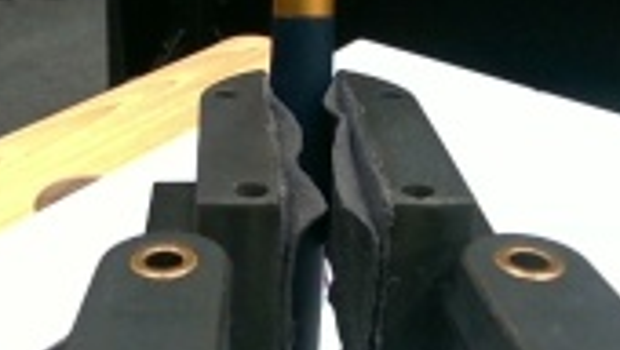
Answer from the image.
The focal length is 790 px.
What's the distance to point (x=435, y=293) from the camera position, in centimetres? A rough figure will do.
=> 8 centimetres
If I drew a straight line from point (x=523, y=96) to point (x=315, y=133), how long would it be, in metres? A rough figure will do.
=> 0.42 metres
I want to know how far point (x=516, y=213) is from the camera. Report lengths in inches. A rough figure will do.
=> 15 inches
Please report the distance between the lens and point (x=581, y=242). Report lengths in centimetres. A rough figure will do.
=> 37 centimetres
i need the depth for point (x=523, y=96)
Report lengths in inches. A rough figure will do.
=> 20 inches
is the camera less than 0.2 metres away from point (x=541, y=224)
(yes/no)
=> no
